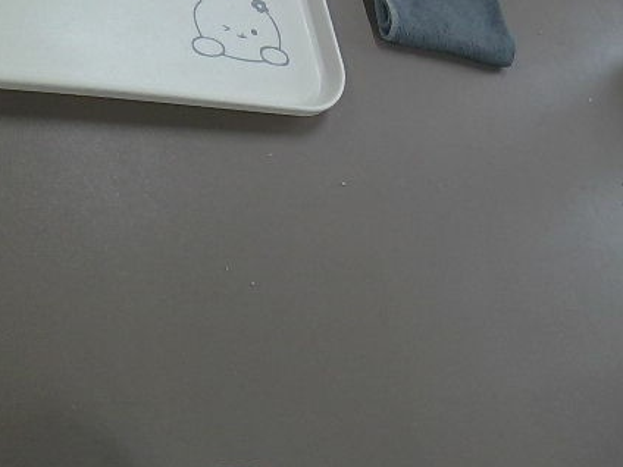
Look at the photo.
Operator: What distance separates the spot at (x=329, y=382) from the camera? (Unit: millimetres) Digits only.
Robot: 326
Operator: Which one is closer to the lens, the spot at (x=616, y=181) or the spot at (x=8, y=303), in this image?
Robot: spot at (x=8, y=303)
Operator: How far away does the spot at (x=348, y=243) sit from the point where this was shot? (Unit: millimetres) Digits only.
Robot: 366
Operator: Could you estimate how far the spot at (x=152, y=50) is from the camera? (Unit: millimetres) Digits only.
Robot: 341
Operator: How far is the spot at (x=172, y=392) from me, looking through this camera? (Unit: millimetres) Digits only.
Robot: 282
Operator: From where this photo was taken, how far away is the spot at (x=224, y=234)? (Unit: millimetres) Digits only.
Robot: 326
